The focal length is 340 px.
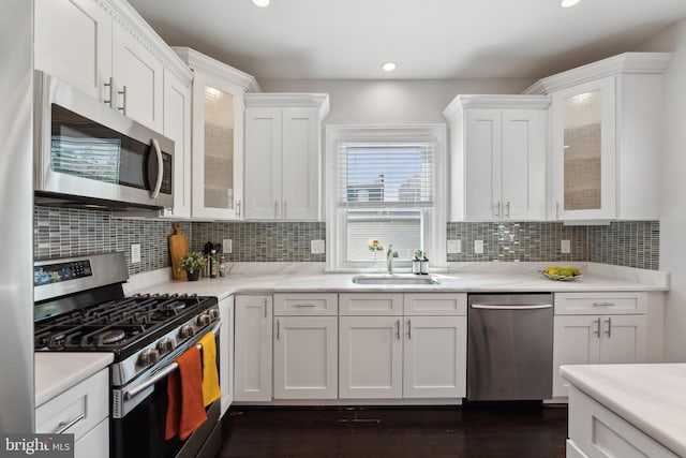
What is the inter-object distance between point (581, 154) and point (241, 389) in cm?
306

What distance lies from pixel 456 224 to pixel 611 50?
1.79 m

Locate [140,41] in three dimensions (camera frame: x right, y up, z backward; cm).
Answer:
(-108, 101, -184)

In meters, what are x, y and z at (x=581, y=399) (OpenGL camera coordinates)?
(0.68, -0.49, -0.98)

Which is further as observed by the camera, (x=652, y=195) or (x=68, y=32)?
(x=652, y=195)

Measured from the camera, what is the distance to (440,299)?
2436mm

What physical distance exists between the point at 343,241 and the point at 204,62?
180cm

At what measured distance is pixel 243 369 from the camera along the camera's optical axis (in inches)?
94.8

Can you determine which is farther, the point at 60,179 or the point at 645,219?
the point at 645,219

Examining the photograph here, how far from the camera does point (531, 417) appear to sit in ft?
7.90

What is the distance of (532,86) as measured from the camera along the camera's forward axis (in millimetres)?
2906

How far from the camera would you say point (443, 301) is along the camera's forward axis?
2.44m

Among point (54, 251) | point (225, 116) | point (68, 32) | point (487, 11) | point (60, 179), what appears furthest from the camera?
point (225, 116)

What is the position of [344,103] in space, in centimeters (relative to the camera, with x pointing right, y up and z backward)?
(1, 114, -312)

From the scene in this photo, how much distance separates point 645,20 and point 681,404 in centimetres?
267

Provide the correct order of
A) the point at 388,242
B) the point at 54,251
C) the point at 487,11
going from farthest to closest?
1. the point at 388,242
2. the point at 487,11
3. the point at 54,251

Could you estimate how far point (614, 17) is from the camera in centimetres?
227

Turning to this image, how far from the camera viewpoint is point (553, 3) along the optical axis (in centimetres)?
210

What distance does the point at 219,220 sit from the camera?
2.71 meters

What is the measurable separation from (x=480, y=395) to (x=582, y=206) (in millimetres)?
1610

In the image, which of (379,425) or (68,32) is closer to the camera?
(68,32)

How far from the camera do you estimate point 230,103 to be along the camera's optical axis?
2613 mm

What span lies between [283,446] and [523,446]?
1481 millimetres
